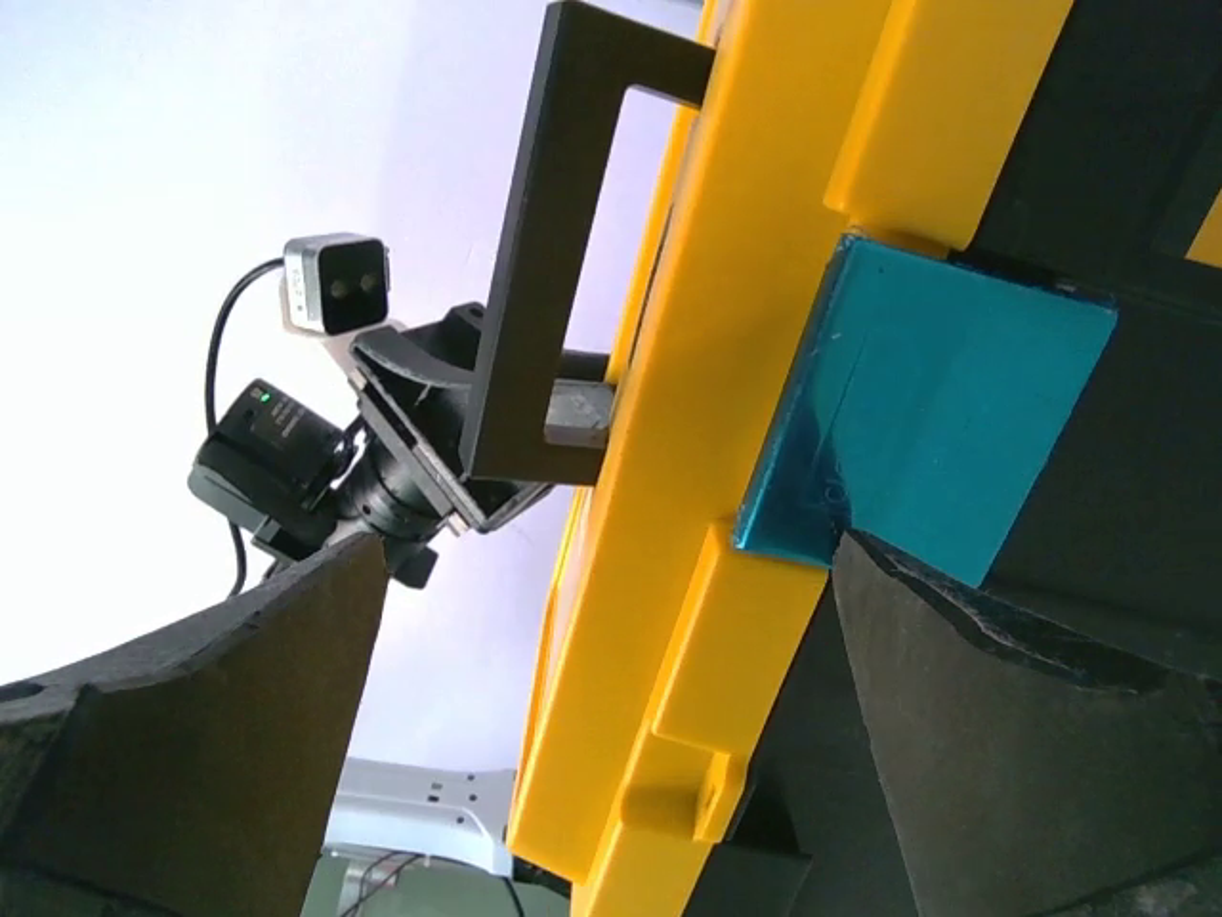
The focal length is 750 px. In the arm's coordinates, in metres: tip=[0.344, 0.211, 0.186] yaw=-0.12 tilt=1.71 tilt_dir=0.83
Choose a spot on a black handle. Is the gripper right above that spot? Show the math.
Black handle: pixel (596, 56)
Where the gripper would land: (756, 576)
Offset right in the picture ≈ 0.099 m (measured parallel to the ground, though from here the point appears left of the landing spot)
Offset up in the picture ≈ 0.058 m
Picture right, in the arm's axes = (cos(yaw), sin(yaw)) = (cos(-0.12), sin(-0.12)) = (0.993, -0.120)
Picture up, in the arm's axes = (-sin(yaw), cos(yaw)) = (0.120, 0.993)
Move = offset right × picture right + offset up × picture up = 0.099 × (0.993, -0.120) + 0.058 × (0.120, 0.993) = (0.105, 0.046) m
Target = tip + move = (0.344, 0.211) + (0.105, 0.046) = (0.449, 0.257) m
Length of the move = √(0.105² + 0.046²) = 0.115 m
Lined up (within 0.02 m)? 0.115 ≥ 0.02, so no
